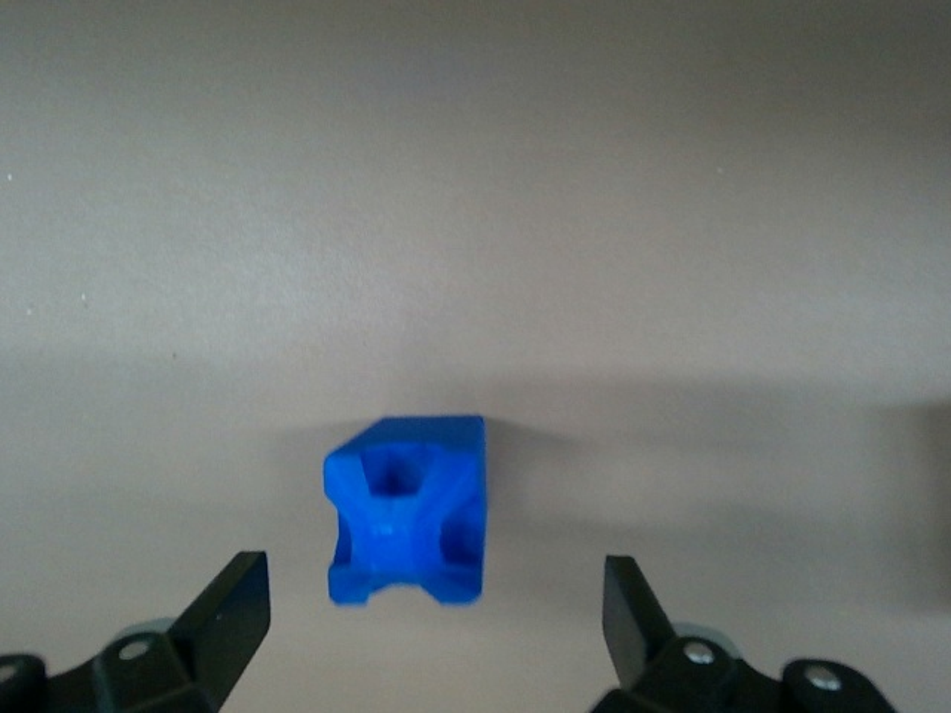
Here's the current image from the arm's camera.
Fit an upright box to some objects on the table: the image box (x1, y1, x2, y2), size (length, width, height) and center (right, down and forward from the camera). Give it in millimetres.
blue plastic block: [324, 416, 487, 605], [48, 47, 87], [-19, 48, 204] mm

